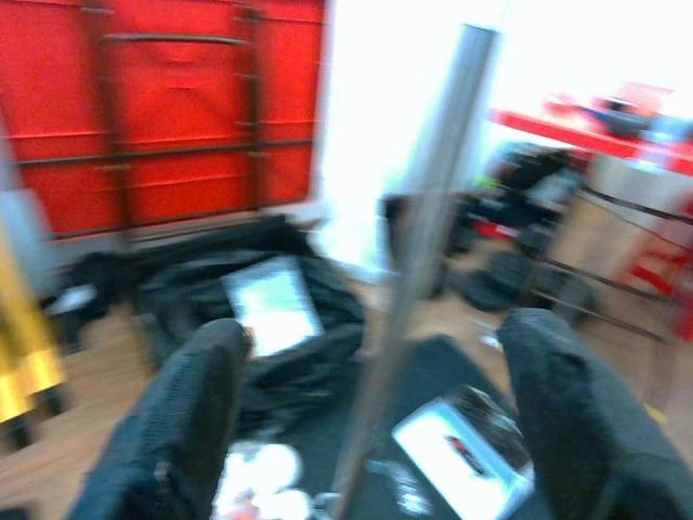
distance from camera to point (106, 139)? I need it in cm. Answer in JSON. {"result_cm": 104.6}
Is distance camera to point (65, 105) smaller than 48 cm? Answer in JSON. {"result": false}
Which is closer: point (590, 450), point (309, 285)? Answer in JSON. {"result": "point (590, 450)"}
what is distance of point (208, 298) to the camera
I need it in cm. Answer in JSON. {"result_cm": 102.9}
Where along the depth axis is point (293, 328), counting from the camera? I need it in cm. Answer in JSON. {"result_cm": 103.2}
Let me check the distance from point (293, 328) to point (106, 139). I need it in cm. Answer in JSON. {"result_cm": 64.0}
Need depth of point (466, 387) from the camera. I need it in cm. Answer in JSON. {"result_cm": 113.6}
